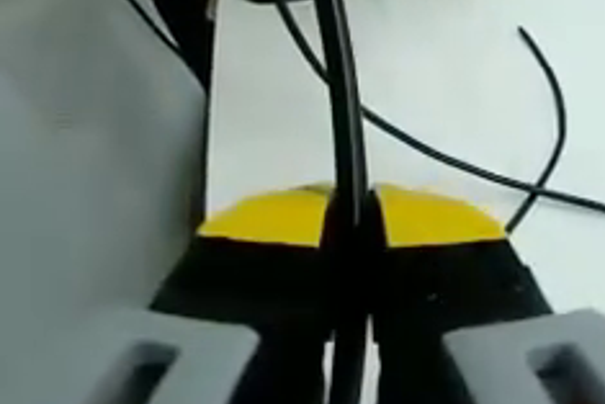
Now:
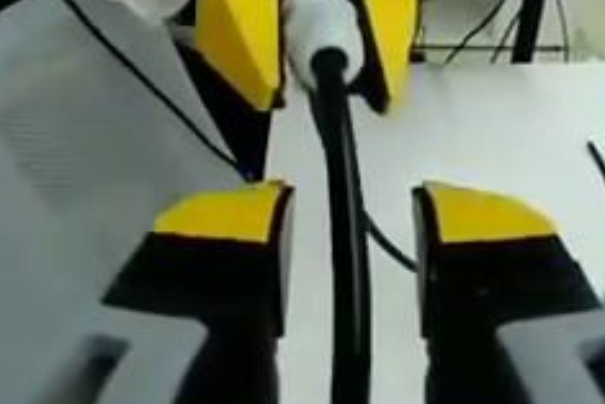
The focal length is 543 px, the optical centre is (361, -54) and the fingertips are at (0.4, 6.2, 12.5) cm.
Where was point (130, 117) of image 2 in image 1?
[86, 3]
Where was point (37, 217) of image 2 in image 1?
[4, 90]
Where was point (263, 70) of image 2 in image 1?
out of view
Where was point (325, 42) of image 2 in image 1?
out of view
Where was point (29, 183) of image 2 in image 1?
out of view
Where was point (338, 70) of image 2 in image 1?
out of view
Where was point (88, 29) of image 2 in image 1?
out of view
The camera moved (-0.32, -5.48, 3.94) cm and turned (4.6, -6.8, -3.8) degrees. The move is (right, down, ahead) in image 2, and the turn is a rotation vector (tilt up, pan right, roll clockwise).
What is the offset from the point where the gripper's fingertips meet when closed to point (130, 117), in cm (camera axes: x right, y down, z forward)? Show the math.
Same point in image 1: (86, 3)
Lens distortion: too large to triangulate
Depth by eye ≈ 32.1 cm
Right of the camera ≈ -15.2 cm
Down from the camera ≈ 11.2 cm
Offset = (right, down, depth) - fingertips = (-15.2, 11.2, 32.1) - (0.4, 6.2, 12.5) = (-15.6, 5.0, 19.6) cm
If I closed now, would that point be between the fingertips? no
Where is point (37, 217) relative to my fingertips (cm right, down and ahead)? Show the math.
Same point in image 1: (4, 90)
Lens distortion: too large to triangulate
Depth by eye ≈ 21.7 cm
Right of the camera ≈ -16.6 cm
Down from the camera ≈ 14.0 cm
Offset = (right, down, depth) - fingertips = (-16.6, 14.0, 21.7) - (0.4, 6.2, 12.5) = (-17.0, 7.8, 9.2) cm
If I closed now, would that point be between the fingertips? no
